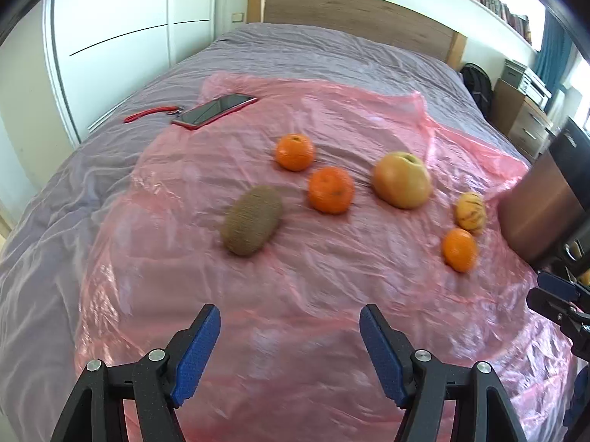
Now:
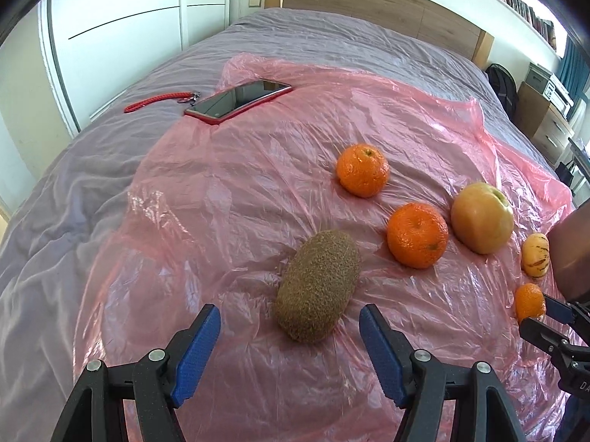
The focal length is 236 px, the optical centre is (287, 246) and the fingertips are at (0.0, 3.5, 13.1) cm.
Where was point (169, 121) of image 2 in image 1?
[160, 128]
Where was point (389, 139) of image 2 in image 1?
[323, 130]
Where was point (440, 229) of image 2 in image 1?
[344, 182]
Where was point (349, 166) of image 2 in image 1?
[281, 149]
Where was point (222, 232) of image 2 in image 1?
[192, 192]
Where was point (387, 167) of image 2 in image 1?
[312, 148]
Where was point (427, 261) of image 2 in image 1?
[336, 205]
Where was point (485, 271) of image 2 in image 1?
[402, 218]
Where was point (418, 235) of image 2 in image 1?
[326, 186]
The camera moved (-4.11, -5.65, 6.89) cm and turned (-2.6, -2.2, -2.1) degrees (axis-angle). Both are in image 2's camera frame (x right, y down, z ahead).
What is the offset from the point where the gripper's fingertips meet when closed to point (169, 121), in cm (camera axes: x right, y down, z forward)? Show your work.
Same point in image 1: (160, 128)
Lens distortion: too large to triangulate
Depth by eye: about 23.4 cm
Right of the camera: about -14.5 cm
Down from the camera: about -15.4 cm
Offset = (right, down, depth) - fingertips = (-14.5, -15.4, 23.4) - (0.0, 3.5, 13.1) = (-14.5, -18.9, 10.3) cm
Between the fingers? no
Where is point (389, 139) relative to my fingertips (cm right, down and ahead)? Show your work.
Same point in image 1: (323, 130)
Lens distortion: too large to triangulate
Depth by eye: about 21.4 cm
Right of the camera: about 10.8 cm
Down from the camera: about -11.3 cm
Offset = (right, down, depth) - fingertips = (10.8, -11.3, 21.4) - (0.0, 3.5, 13.1) = (10.8, -14.8, 8.3) cm
Between the fingers? no
